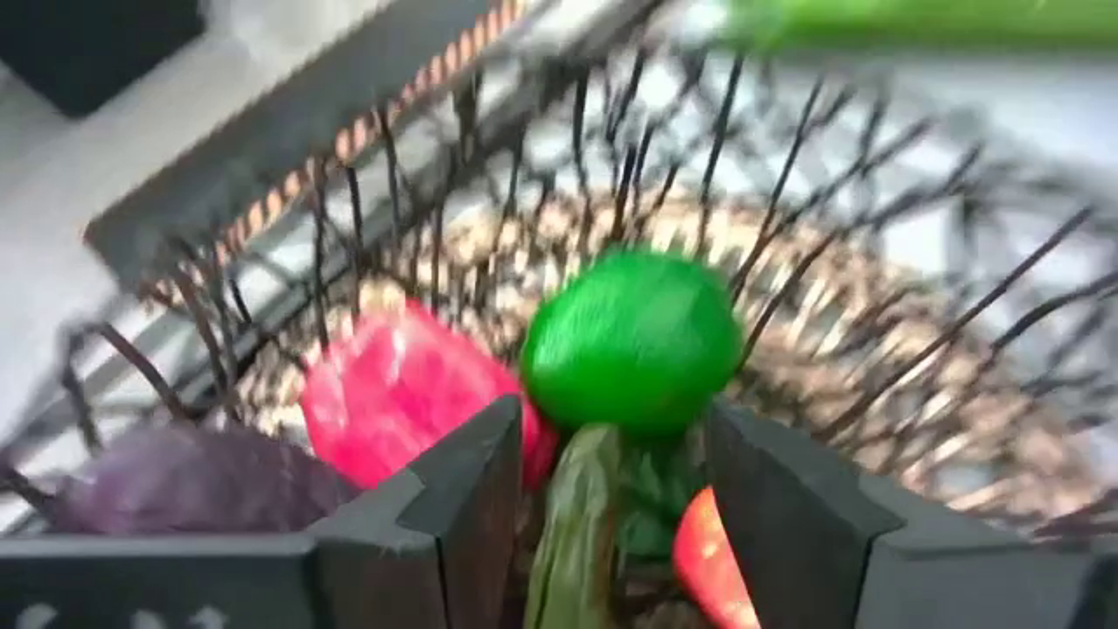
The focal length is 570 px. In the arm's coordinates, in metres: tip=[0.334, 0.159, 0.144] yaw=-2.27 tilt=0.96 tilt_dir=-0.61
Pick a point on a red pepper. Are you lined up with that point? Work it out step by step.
Red pepper: at (704, 559)
Spot straight below the gripper: (629, 516)
Error right in the picture ≈ 0.020 m
Error up in the picture ≈ -0.012 m
Picture right, in the arm's axes = (cos(yaw), sin(yaw)) = (cos(-2.27), sin(-2.27)) = (-0.644, -0.765)
Picture up, in the arm's axes = (-sin(yaw), cos(yaw)) = (0.765, -0.644)
Move = error right · picture right + error up · picture up = 0.020 · (-0.644, -0.765) + (-0.012) · (0.765, -0.644) = (-0.022, -0.008) m
Target = tip + move = (0.334, 0.159) + (-0.022, -0.008) = (0.312, 0.151) m
Distance to move = √((-0.022)² + (-0.008)²) = 0.023 m
Lined up (within 0.02 m)? 0.023 ≥ 0.02, so no
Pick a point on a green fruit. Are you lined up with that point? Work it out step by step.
Green fruit: at (631, 357)
Spot straight below the gripper: (629, 516)
Error right in the picture ≈ 0.004 m
Error up in the picture ≈ 0.046 m
Picture right, in the arm's axes = (cos(yaw), sin(yaw)) = (cos(-2.27), sin(-2.27)) = (-0.644, -0.765)
Picture up, in the arm's axes = (-sin(yaw), cos(yaw)) = (0.765, -0.644)
Move = error right · picture right + error up · picture up = 0.004 · (-0.644, -0.765) + 0.046 · (0.765, -0.644) = (0.033, -0.033) m
Target = tip + move = (0.334, 0.159) + (0.033, -0.033) = (0.367, 0.126) m
Distance to move = √(0.033² + (-0.033)²) = 0.047 m
Lined up (within 0.02 m)? 0.047 ≥ 0.02, so no
